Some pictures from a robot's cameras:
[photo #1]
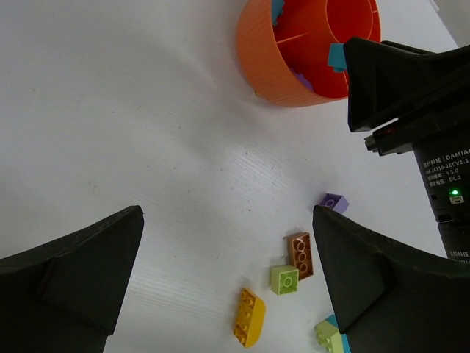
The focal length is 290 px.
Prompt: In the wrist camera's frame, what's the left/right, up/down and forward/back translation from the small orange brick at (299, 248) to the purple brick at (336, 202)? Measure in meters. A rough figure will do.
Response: Right: 0.05 m, then up: 0.06 m, then forward: 0.00 m

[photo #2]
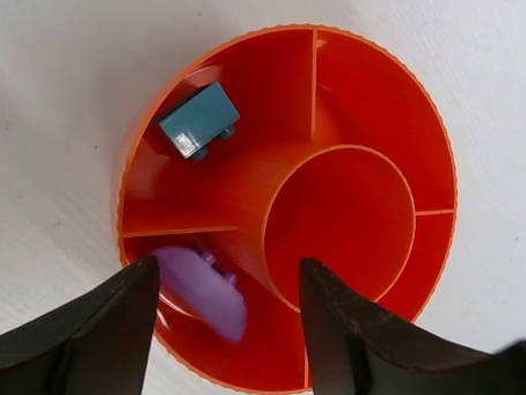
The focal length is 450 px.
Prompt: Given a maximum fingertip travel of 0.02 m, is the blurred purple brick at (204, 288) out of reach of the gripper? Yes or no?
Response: Yes

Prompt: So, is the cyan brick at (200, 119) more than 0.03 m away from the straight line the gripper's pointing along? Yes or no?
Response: No

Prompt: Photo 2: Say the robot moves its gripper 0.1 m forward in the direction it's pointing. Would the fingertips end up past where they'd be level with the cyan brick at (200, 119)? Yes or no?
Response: Yes

